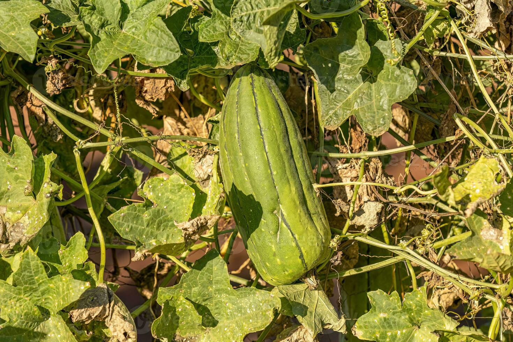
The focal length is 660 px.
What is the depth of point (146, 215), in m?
0.839
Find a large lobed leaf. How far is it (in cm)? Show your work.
Location: (355, 82)
Edge pixels: (332, 38), (389, 125)
Size in the image = sqrt((389 - 332)**2 + (125 - 38)**2) = 104 px
Real size ~ 13.1 cm
Distance from the camera = focal length * real size / size in the image = 660 * 13.1 / 104 = 83.1 cm
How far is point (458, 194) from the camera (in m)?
0.740
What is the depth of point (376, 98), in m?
0.836
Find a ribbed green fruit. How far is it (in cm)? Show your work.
Location: (269, 180)
Edge pixels: (242, 67), (294, 280)
Size in the image = sqrt((294 - 242)**2 + (280 - 67)**2) = 219 px
Real size ~ 27.5 cm
Distance from the camera = focal length * real size / size in the image = 660 * 27.5 / 219 = 82.9 cm
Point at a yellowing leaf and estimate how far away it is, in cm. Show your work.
Location: (470, 185)
Edge pixels: (440, 196), (498, 172)
Size in the image = sqrt((498 - 440)**2 + (196 - 172)**2) = 63 px
Real size ~ 7.0 cm
Distance from the camera = focal length * real size / size in the image = 660 * 7.0 / 63 = 73.3 cm
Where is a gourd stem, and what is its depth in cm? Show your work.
Location: (92, 215)
Edge pixels: (76, 148), (102, 282)
Size in the image = sqrt((102 - 76)**2 + (282 - 148)**2) = 136 px
Real size ~ 17.9 cm
Distance from the camera = focal length * real size / size in the image = 660 * 17.9 / 136 = 86.9 cm
